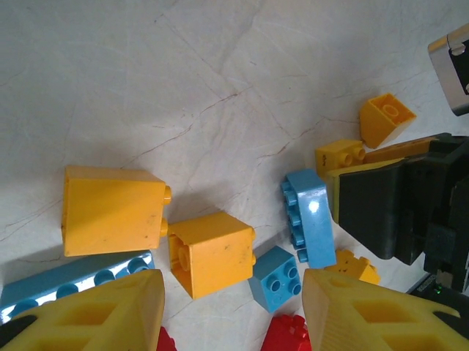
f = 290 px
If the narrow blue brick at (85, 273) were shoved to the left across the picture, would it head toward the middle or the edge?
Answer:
the edge
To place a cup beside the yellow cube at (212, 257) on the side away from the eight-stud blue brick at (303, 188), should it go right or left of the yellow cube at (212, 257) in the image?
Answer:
left
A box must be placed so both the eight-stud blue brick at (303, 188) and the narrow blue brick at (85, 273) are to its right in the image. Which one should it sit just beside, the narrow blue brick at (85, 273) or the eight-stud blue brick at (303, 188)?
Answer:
the narrow blue brick
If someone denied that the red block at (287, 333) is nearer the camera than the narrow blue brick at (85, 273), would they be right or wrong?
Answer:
right
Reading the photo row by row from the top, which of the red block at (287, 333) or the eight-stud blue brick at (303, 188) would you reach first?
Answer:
the eight-stud blue brick
